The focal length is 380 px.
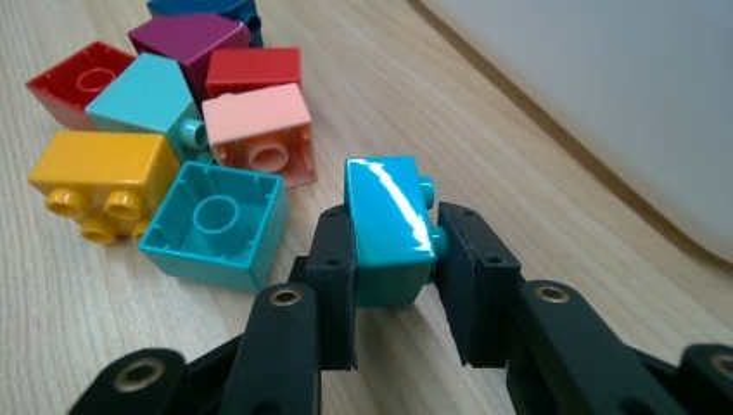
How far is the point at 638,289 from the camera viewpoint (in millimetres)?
125

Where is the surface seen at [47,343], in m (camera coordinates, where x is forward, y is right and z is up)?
(0.107, -0.091, -0.039)

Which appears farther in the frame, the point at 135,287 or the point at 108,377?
the point at 135,287

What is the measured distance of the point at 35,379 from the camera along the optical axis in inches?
4.02

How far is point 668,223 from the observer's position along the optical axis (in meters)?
0.140

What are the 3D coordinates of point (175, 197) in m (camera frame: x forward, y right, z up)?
(0.111, -0.056, 0.003)

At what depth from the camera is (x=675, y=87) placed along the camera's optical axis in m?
0.109

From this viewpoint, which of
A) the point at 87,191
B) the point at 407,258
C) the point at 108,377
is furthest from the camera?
the point at 87,191

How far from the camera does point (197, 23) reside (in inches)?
5.60

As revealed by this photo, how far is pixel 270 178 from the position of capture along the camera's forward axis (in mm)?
114

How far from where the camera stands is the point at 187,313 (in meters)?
0.114

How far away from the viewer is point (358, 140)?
15.5cm

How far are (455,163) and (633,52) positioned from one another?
6.6 centimetres

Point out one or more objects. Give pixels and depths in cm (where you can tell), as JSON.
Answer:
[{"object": "turquoise brick", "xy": [389, 227], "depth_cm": 8.2}, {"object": "pink brick", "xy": [261, 132], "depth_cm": 11.4}, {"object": "yellow brick", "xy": [102, 178], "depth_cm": 10.1}, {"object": "teal brick", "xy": [215, 227]}]

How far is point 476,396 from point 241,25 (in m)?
0.151

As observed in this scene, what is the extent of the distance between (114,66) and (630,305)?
0.678 ft

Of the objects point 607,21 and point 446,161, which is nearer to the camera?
point 607,21

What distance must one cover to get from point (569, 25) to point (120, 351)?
177mm
